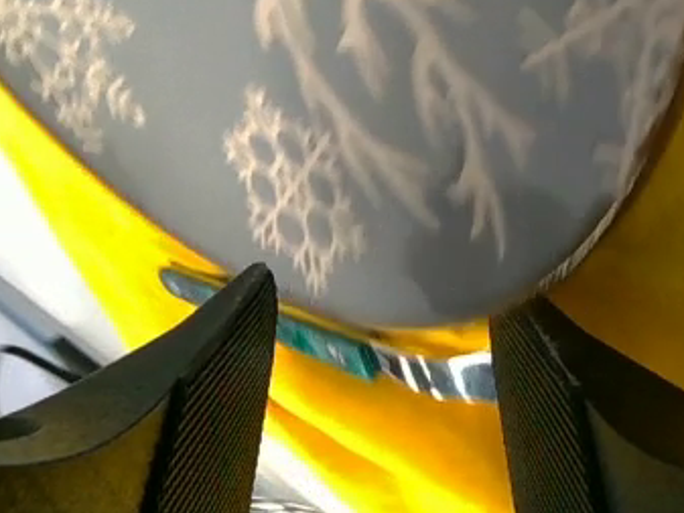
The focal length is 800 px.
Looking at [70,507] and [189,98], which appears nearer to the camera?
[70,507]

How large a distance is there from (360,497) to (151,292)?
0.107 metres

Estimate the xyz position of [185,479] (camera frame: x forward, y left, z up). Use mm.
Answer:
(90, 17, -24)

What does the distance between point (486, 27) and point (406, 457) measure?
166 mm

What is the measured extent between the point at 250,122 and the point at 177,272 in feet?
0.371

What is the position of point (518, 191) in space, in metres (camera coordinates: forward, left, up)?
(0.119, -0.027, 0.010)

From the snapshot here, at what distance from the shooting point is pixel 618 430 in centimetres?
7.3

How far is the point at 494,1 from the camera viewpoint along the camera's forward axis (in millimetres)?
99

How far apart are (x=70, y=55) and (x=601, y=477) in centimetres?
16.9

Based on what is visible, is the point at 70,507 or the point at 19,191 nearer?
the point at 70,507

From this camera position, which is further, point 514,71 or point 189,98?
point 189,98

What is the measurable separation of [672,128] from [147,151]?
0.141m

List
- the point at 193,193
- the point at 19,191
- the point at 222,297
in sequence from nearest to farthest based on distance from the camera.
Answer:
the point at 222,297 < the point at 193,193 < the point at 19,191

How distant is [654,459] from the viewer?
61 millimetres

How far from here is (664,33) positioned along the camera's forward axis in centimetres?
8.1

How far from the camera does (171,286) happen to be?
283mm

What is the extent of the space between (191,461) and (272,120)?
8.6cm

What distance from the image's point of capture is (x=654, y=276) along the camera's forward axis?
120 mm

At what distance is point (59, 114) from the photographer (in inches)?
8.34

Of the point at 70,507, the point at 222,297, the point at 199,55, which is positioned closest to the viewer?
the point at 70,507

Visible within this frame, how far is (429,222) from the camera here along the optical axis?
14.3 cm

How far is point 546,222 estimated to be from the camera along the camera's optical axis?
0.387ft

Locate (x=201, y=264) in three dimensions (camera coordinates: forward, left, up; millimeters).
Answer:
(256, 44, -2)
